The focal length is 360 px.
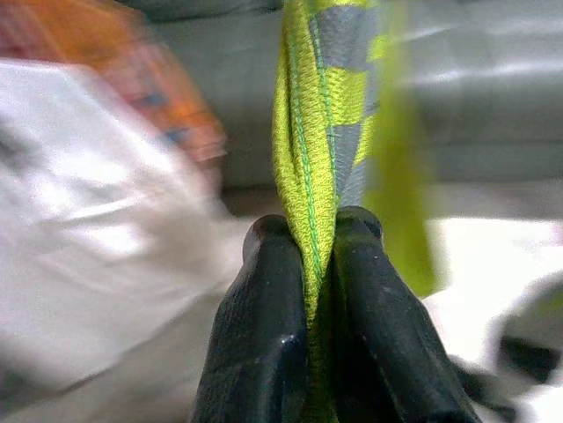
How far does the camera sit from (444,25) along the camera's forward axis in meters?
0.898

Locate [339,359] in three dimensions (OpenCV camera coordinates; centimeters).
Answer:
(1.0, 2.7, 6.4)

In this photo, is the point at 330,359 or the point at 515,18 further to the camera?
the point at 515,18

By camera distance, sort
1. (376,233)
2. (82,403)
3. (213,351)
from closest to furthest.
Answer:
(213,351) → (376,233) → (82,403)

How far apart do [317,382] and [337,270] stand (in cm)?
2.2

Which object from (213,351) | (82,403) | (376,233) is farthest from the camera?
(82,403)

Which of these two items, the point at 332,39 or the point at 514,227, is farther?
the point at 514,227

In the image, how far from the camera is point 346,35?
0.078 metres

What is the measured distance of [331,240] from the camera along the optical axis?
0.073 m

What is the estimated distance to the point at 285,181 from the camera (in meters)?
0.074

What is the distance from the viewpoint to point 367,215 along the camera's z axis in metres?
0.084

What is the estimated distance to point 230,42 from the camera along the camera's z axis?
37.10 inches

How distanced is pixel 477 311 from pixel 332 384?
94.7cm

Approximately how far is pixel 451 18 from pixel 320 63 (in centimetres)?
104.8

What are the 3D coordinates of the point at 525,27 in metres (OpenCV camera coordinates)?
(0.591, -0.447, 0.868)

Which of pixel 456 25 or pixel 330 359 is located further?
pixel 456 25

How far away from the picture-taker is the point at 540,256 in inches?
36.63

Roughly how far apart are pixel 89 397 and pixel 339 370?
102.1 centimetres

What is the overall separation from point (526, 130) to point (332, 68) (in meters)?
0.990

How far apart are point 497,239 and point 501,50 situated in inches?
18.81

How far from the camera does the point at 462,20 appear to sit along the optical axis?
0.902 meters

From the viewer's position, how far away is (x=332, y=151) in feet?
0.252

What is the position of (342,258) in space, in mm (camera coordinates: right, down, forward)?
(11, 9, 69)
